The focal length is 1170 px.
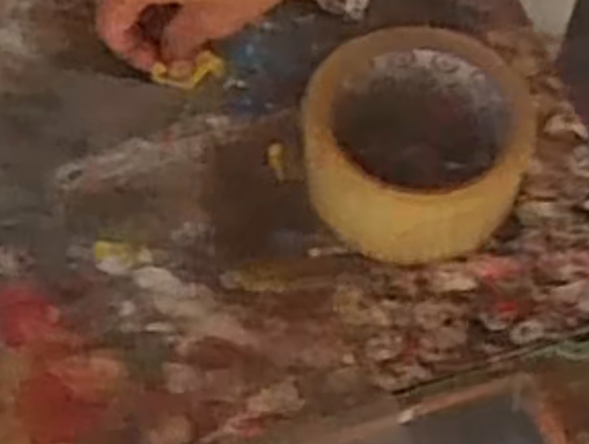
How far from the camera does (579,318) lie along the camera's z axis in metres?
0.530

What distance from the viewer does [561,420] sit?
51.9cm

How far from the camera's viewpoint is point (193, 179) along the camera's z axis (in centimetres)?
56.3

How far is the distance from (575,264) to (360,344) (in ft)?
0.352

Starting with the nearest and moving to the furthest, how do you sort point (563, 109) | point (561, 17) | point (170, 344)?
point (170, 344) → point (563, 109) → point (561, 17)

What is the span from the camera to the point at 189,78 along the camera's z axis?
1.918 ft

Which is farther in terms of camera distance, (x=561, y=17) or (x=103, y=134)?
(x=561, y=17)

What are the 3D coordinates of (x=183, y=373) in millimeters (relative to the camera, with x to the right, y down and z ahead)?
(-49, 67, 518)

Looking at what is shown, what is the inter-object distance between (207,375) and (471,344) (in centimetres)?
11.8

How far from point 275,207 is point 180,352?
84mm

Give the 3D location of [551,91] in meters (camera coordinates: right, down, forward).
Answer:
(0.126, -0.064, 0.577)

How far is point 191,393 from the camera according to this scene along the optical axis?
0.514 m

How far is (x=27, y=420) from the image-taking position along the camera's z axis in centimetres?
50.8

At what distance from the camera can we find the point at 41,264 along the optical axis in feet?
1.781

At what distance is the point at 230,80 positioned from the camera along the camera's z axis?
0.589 meters

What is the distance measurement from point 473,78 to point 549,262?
0.092 metres

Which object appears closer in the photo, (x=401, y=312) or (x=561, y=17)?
(x=401, y=312)

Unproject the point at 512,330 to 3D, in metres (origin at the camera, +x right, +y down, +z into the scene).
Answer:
(0.098, 0.049, 0.527)

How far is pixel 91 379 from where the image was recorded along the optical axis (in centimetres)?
51.6

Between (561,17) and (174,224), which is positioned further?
(561,17)

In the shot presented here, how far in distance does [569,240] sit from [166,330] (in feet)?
0.626

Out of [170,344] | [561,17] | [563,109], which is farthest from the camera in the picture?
[561,17]

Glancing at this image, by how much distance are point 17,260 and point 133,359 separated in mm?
76
